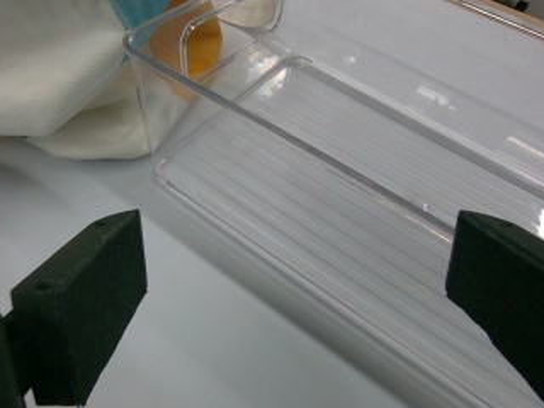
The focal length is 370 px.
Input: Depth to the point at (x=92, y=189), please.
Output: 18.5cm.
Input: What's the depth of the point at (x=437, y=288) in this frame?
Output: 18.0cm.
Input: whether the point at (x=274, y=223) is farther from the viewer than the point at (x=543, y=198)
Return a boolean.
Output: False
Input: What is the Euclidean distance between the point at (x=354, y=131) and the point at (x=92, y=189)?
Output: 15.8cm.
